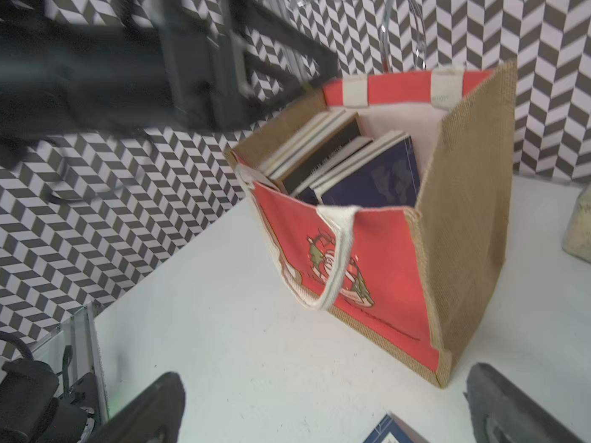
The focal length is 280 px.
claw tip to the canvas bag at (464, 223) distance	197 mm
